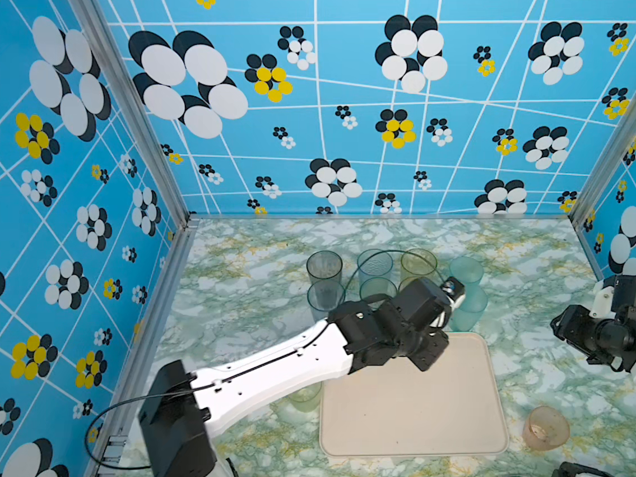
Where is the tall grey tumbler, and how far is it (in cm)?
(332, 265), 96.8 cm
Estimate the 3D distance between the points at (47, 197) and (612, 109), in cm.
122.2
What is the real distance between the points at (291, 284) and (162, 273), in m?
0.381
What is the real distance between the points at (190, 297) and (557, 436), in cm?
88.4
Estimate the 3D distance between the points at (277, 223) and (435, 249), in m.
0.466
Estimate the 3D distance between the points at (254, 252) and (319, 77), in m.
0.489
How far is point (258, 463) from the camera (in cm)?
81.1
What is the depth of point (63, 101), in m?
0.770
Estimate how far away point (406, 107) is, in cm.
100.8
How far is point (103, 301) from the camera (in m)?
0.907
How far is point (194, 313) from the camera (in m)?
1.028
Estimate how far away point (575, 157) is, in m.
1.108
